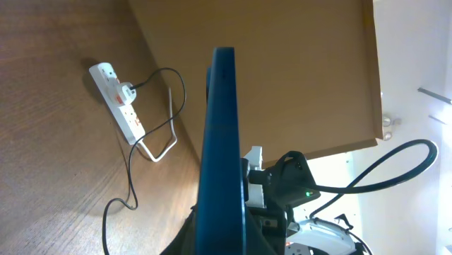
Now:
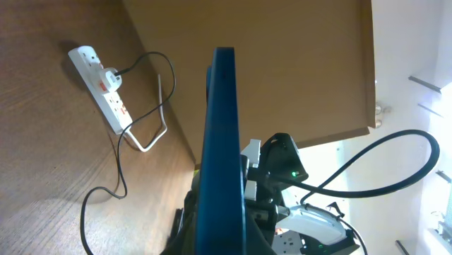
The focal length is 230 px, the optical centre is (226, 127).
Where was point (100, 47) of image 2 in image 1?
[117, 63]
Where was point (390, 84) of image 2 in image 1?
[399, 96]
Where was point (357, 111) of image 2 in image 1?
[364, 123]
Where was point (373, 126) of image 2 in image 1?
[381, 137]
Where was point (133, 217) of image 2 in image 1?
[144, 224]
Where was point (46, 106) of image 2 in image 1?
[69, 118]
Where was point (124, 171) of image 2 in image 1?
[135, 182]
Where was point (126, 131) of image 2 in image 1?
[139, 142]
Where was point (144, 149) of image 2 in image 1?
[155, 159]
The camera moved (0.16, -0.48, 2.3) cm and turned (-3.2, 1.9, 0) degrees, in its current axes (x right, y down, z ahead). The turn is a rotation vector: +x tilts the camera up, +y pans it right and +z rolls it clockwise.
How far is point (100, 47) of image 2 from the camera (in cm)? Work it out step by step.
Match in image 1: (117, 63)
Lens distortion: small
Corrected for the turn = (117, 63) rotated by (3.2, -1.9, 0) degrees = (105, 48)
Disparity in x = 105 − 100 = 5 px, too small to triangulate
Depth by eye ≈ 58.5 cm
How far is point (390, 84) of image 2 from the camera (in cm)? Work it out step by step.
Match in image 1: (399, 96)
Lens distortion: small
Corrected for the turn = (399, 96) rotated by (3.2, -1.9, 0) degrees = (389, 84)
Disparity in x = 389 − 390 = -1 px, too small to triangulate
Depth by eye ≈ 253.5 cm
